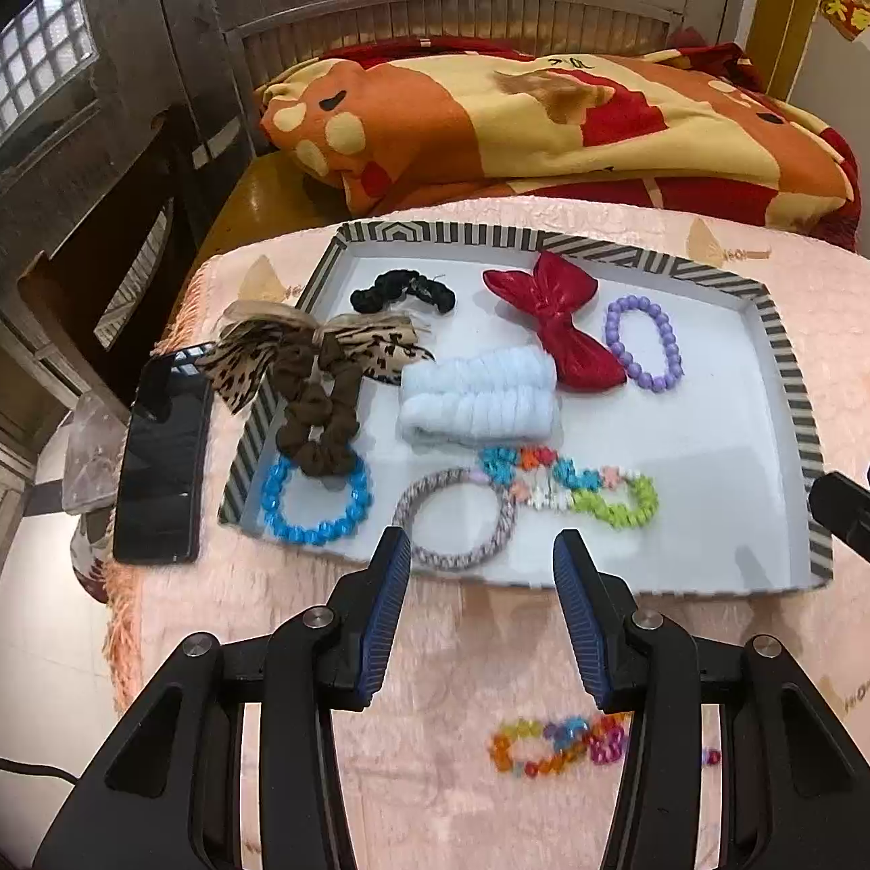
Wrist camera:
Reading the objects left to right like words in a sentence, does the white scrunchie come before or after the black phone? after
Sliding a ruler held flat across the picture from its top edge downward, which of the black phone or the red bow does the ruler reach first? the red bow
To guard the black phone against a sideways collision with the white scrunchie, on which side of the black phone should a bumper go, left or right? right
With pixel x increasing to the right, is the image centre's x minus the striped tray seen at (730,453)'s x-coordinate negative or positive? negative
